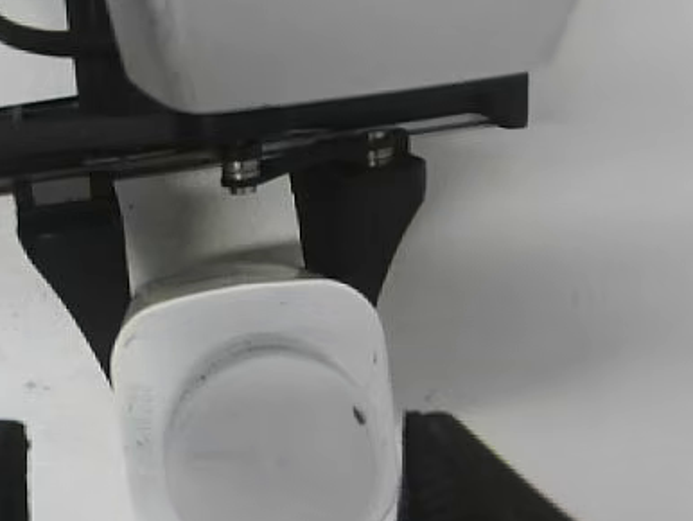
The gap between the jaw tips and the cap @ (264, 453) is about 2.7cm.
